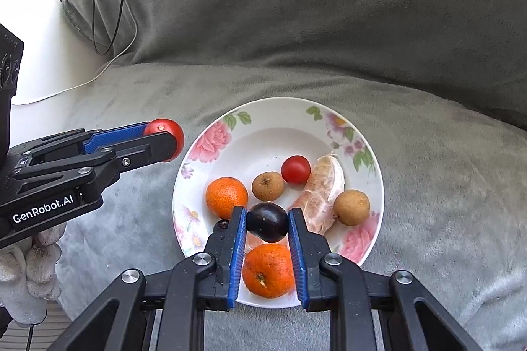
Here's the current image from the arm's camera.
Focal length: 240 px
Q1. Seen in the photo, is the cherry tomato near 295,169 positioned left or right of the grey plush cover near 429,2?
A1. left

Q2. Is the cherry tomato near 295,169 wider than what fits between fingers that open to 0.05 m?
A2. no

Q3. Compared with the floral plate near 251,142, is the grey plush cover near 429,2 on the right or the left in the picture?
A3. right

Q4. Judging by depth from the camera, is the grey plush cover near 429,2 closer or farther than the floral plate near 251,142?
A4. closer

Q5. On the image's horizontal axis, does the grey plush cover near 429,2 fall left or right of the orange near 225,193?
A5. right

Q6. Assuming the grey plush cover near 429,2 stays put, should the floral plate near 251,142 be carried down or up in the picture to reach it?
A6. up

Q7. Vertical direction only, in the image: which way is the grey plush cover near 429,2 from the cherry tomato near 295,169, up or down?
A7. up

